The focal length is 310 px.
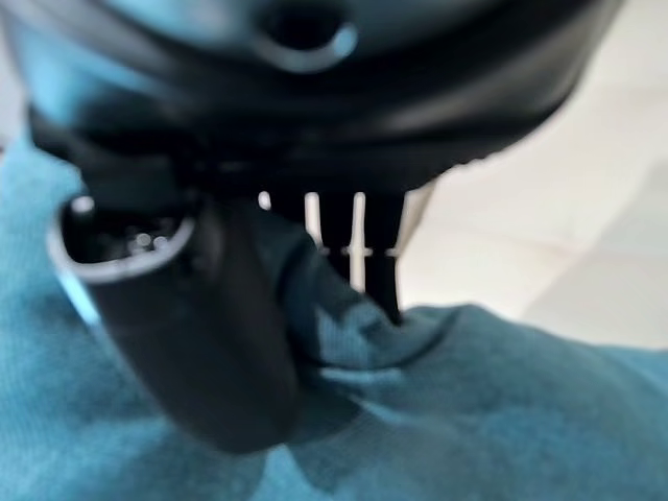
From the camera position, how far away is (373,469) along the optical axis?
9.3 cm

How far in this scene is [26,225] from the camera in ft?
0.31

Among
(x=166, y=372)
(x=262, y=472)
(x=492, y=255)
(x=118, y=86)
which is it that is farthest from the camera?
(x=492, y=255)

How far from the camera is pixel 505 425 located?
98 mm

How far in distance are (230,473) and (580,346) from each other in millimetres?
128

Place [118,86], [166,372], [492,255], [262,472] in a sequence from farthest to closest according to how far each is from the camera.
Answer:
[492,255] > [262,472] > [166,372] > [118,86]

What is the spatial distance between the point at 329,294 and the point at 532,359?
7.2cm

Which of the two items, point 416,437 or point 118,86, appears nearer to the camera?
point 118,86

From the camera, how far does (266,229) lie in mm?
88

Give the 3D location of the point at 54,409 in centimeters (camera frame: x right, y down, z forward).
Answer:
(-8.2, 4.4, 9.2)

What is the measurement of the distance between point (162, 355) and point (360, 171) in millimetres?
60

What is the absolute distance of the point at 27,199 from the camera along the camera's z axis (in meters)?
0.10

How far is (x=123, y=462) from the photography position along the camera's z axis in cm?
9.0

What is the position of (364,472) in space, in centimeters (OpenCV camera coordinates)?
(0.9, 6.2, 9.3)

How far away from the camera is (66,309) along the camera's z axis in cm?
9.5

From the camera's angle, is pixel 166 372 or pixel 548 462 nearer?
pixel 166 372

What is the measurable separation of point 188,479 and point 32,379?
55mm

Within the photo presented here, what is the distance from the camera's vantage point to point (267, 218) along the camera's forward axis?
0.287 ft

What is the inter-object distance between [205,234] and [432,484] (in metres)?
0.09

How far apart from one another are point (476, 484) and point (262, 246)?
0.09 metres

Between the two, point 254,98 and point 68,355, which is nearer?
point 254,98

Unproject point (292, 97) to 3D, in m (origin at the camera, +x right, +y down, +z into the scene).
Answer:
(-0.006, -0.026, 0.050)

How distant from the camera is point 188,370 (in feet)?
0.24
